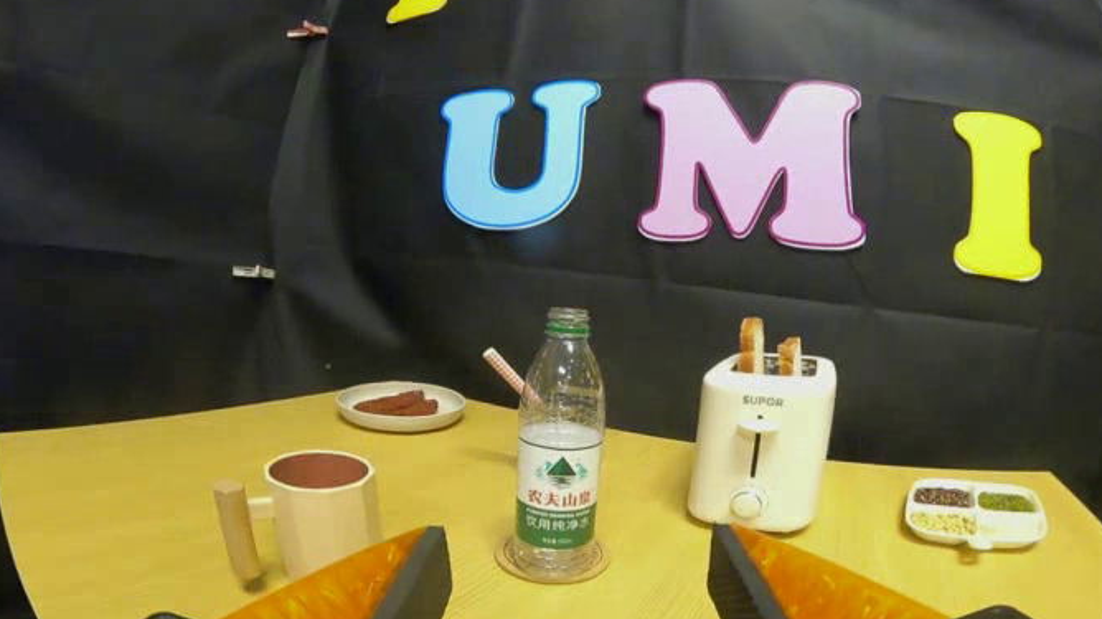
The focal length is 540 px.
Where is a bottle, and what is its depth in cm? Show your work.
Position in the image: (551, 550)
Edges: (518, 444), (602, 444)
Apparent size = 602 - 518 = 84 px
Real size ≈ 5.8 cm
Depth = focal length * real size / apparent size = 540 * 5.8 / 84 = 37.3 cm
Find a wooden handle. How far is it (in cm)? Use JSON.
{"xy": [230, 492], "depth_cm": 26.4}
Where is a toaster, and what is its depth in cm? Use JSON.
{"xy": [764, 418], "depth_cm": 42.2}
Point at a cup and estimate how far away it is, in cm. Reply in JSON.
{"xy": [325, 471], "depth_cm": 33.7}
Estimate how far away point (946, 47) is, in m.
0.62
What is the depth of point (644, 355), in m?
0.83
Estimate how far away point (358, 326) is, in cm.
109.3
